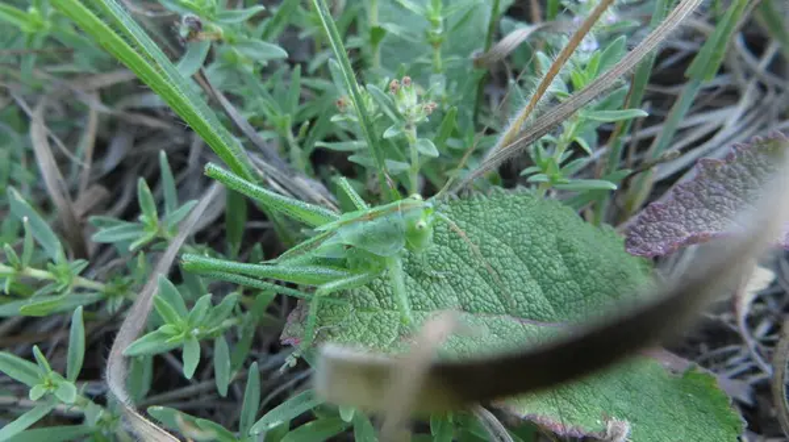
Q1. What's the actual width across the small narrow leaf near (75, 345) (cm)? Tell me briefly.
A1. I'd put it at 0.2cm.

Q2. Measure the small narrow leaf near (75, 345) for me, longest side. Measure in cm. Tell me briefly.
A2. I make the small narrow leaf near (75, 345) about 1.0cm.

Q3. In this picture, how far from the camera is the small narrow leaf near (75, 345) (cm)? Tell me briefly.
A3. Depth: 14.6cm.

